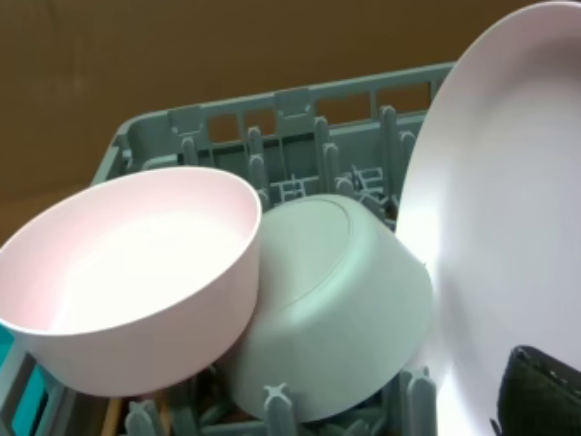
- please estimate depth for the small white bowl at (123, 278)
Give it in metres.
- 0.261 m.
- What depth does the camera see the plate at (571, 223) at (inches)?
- 8.3 in.
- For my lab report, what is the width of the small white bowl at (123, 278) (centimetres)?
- 10.2 cm.
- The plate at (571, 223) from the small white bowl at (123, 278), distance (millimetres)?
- 188 mm.
